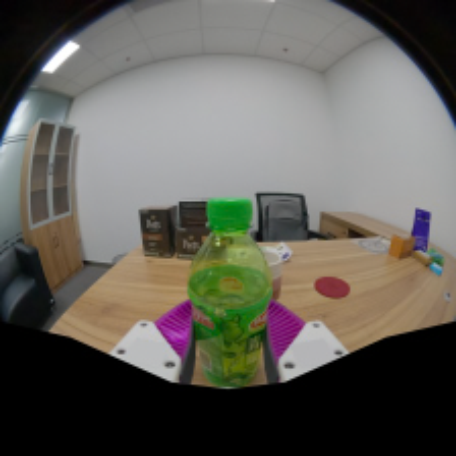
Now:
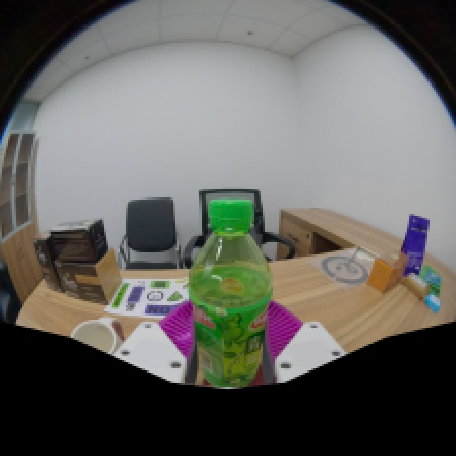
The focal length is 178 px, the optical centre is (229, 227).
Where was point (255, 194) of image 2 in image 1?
[300, 198]
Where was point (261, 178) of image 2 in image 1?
[303, 184]
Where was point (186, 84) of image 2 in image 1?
[235, 97]
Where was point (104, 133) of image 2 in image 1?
[160, 136]
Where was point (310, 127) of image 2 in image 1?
[342, 140]
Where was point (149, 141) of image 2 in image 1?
[205, 147]
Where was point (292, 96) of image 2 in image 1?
[326, 111]
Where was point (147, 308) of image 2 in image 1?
hidden
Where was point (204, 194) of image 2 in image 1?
[259, 196]
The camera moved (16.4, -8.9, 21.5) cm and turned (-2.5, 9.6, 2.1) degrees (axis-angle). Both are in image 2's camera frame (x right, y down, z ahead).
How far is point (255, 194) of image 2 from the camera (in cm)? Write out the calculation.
Same point in image 1: (300, 198)
Lens distortion: too large to triangulate
Depth ≈ 124.0 cm
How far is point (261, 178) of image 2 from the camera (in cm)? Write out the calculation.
Same point in image 1: (303, 184)
Lens distortion: too large to triangulate
Depth ≈ 157.8 cm
